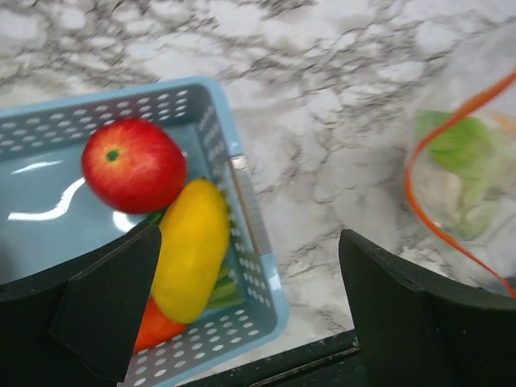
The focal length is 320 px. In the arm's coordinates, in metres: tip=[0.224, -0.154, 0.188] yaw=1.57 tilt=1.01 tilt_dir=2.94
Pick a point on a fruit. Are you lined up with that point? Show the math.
Fruit: at (133, 164)
Going straight down, the gripper lands at: (211, 234)
Error right in the image ≈ -0.059 m
Error up in the image ≈ 0.050 m
Image right, in the arm's axes = (cos(yaw), sin(yaw)) = (cos(1.57), sin(1.57)) = (0.001, 1.000)
Image up, in the arm's axes = (-sin(yaw), cos(yaw)) = (-1.000, 0.001)
Move = error right × image right + error up × image up = -0.059 × (0.001, 1.000) + 0.050 × (-1.000, 0.001) = (-0.050, -0.059) m
Goal = tip + move = (0.224, -0.154) + (-0.050, -0.059) = (0.174, -0.213) m
Distance to move = √((-0.050)² + (-0.059)²) = 0.077 m
Lined up (within 0.02 m)? 0.077 ≥ 0.02, so no
